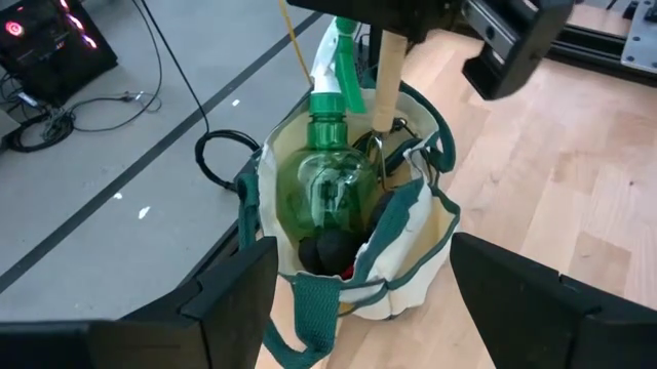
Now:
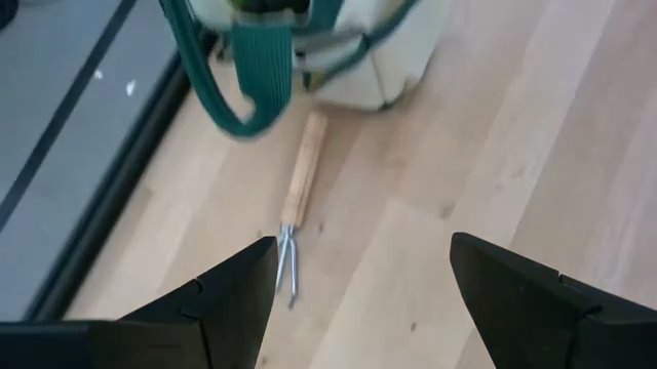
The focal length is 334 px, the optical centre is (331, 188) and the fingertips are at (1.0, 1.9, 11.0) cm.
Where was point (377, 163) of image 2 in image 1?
[380, 365]
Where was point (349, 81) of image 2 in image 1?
[368, 308]
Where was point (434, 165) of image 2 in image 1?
out of view
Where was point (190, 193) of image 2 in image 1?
out of view
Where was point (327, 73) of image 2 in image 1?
[355, 306]
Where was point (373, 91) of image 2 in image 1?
[384, 312]
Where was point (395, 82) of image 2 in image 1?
[403, 307]
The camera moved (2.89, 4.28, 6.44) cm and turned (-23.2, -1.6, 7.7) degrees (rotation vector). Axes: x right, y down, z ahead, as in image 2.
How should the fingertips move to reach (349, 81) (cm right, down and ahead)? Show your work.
Same point in image 1: (368, 308)
Lens distortion: small
With the camera's turn undone = (368, 308) rotated by (23.2, 1.6, -7.7) degrees = (381, 162)
Disparity in y = 162 - 81 = 81 px
Pixels from centre = 162 - 188 = -26 px
Depth = (focal length * move down - pixels from centre * move ahead) / disparity = (334 * 4.28 - (-26) * 6.44) / 81 = (1429.52 - (-167.44)) / 81 = 1596.96 / 81 = 19.7 cm
Right of the camera = (x - centre x) * depth / focal length = (349 - 331) * 19.7 / 334 = 1.1 cm
Down from the camera = (y - centre y) * depth / focal length = (81 - 188) * 19.7 / 334 = -6.3 cm
Offset = (right, down, depth) - fingertips = (1.1, -6.3, 19.7) - (1.0, 1.9, 11.0) = (0.1, -8.2, 8.7) cm
Between the fingers? no
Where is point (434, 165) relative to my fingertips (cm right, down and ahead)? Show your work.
Same point in image 1: out of view, so can't triangulate
Estimated depth ≈ 25.7 cm
Right of the camera = (x - centre x) * depth / focal length = (434 - 331) * 25.7 / 334 = 7.9 cm
Down from the camera = (y - centre y) * depth / focal length = (165 - 188) * 25.7 / 334 = -1.8 cm
Offset = (right, down, depth) - fingertips = (7.9, -1.8, 25.7) - (1.0, 1.9, 11.0) = (6.9, -3.7, 14.7) cm
Between the fingers? no
